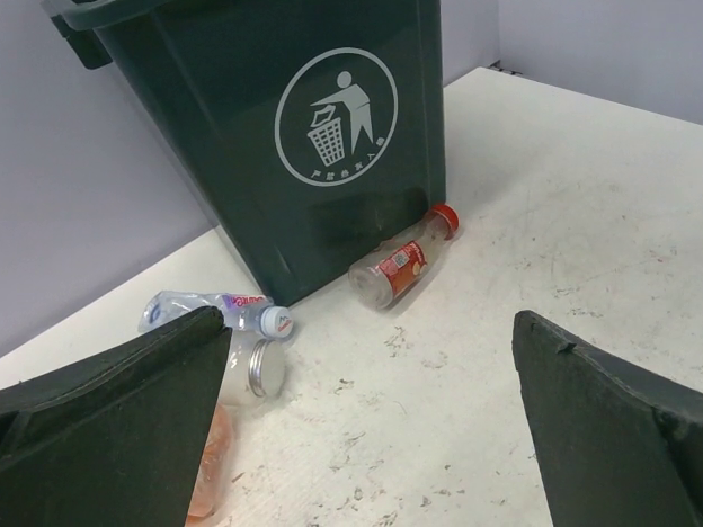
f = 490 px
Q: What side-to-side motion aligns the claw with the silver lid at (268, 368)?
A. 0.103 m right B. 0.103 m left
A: B
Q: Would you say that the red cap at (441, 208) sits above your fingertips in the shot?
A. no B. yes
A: B
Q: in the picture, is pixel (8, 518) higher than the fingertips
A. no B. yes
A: A
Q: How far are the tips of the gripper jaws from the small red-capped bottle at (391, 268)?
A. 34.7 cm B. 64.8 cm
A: A
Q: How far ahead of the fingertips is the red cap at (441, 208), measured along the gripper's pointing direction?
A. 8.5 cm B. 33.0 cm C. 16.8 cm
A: B
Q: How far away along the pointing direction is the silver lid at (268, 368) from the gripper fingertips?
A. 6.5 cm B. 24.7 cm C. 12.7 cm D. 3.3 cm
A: C
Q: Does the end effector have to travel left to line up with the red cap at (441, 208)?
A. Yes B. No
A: B
